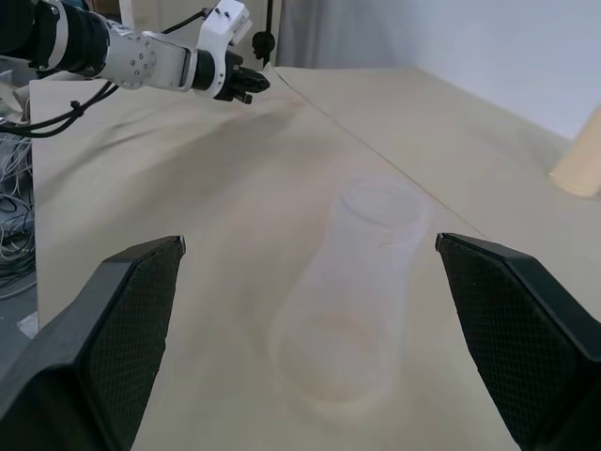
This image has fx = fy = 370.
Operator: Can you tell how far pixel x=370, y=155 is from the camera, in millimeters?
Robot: Somewhere near 510 mm.
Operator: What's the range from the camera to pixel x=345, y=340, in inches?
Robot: It's 10.0 in away.
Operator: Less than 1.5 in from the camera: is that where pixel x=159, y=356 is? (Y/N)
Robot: N
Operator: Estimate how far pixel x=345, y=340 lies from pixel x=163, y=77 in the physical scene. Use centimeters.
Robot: Close to 35.1 cm.
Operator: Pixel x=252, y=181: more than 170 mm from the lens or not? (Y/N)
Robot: Y
